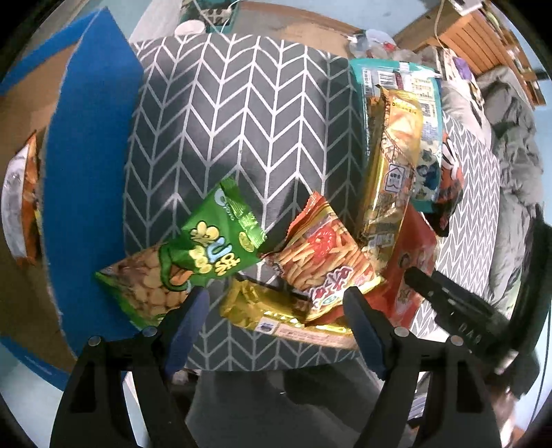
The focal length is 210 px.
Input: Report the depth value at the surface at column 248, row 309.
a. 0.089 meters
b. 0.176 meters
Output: b. 0.176 meters
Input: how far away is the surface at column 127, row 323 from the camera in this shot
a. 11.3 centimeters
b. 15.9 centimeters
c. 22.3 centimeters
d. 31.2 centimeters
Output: b. 15.9 centimeters
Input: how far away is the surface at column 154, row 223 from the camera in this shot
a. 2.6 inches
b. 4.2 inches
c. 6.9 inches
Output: c. 6.9 inches
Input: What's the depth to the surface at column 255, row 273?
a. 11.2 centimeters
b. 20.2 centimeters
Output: b. 20.2 centimeters
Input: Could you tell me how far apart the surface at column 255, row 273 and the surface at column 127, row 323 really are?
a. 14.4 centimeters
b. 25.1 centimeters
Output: a. 14.4 centimeters
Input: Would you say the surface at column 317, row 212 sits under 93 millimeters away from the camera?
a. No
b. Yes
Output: a. No
